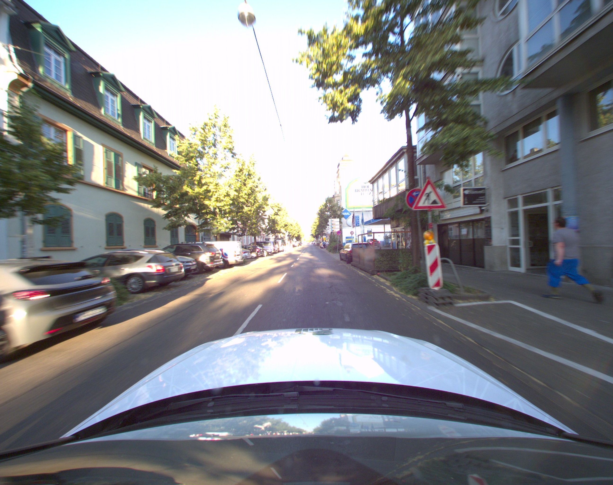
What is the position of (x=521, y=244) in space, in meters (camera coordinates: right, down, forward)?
(7.94, 0.13, 8.64)

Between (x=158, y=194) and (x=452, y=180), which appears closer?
(x=452, y=180)

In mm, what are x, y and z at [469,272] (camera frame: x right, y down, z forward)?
(6434, 1269, 9329)

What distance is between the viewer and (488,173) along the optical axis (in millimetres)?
9488

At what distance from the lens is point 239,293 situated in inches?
285

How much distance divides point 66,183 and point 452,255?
15.9 metres

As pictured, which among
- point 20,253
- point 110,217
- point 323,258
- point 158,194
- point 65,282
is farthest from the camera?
point 323,258

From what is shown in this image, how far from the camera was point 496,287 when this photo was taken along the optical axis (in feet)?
21.5

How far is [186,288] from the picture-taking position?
8.86m

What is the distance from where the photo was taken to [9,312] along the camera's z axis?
3326 millimetres

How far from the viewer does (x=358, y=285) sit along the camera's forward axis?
8025 millimetres

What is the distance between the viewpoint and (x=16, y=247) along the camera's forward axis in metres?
9.61

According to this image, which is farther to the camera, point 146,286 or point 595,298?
point 146,286

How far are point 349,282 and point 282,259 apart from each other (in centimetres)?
1430

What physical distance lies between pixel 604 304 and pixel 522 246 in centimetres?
605

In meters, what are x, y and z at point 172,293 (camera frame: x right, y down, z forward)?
(-4.85, 1.79, 8.01)

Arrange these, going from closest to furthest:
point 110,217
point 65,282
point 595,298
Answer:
point 65,282 → point 595,298 → point 110,217

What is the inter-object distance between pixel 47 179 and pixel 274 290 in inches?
255

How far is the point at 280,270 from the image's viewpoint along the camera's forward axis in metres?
13.0

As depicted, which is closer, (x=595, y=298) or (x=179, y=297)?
(x=595, y=298)

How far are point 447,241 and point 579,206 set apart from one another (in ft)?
19.4

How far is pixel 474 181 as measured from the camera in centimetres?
1047

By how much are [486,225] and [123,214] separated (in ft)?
67.5
